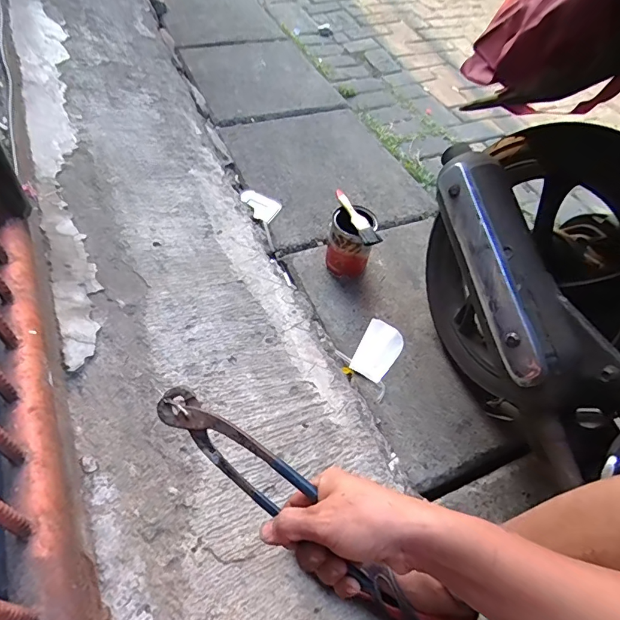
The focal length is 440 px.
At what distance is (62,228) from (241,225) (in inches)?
14.04

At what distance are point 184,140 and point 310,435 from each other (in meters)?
0.876

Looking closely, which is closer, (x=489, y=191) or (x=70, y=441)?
(x=70, y=441)

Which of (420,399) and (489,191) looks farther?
(420,399)

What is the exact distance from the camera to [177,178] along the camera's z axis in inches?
39.89

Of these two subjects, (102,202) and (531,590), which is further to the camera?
(102,202)

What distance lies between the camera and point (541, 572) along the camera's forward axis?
0.941ft

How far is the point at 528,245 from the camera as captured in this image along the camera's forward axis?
24.11 inches

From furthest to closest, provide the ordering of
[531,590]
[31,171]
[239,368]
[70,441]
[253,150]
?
[253,150], [31,171], [239,368], [70,441], [531,590]

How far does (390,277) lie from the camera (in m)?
1.012

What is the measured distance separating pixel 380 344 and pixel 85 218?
61.5 centimetres

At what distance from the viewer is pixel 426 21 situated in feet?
7.270

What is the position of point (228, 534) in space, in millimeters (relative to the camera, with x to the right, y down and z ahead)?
(-99, 273, 534)

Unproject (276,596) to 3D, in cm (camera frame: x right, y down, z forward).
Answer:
(-3.9, 33.1, 50.6)

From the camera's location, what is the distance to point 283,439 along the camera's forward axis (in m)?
0.646

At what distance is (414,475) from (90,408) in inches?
20.68

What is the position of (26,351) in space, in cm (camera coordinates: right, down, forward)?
(-27.9, 4.1, 42.8)

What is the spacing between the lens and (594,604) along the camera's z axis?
27.5 centimetres

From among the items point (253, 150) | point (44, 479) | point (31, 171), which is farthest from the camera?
point (253, 150)

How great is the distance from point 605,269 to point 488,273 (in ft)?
0.811

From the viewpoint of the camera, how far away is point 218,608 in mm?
479

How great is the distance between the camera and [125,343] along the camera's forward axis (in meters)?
0.654

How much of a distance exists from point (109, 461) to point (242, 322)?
0.313 m
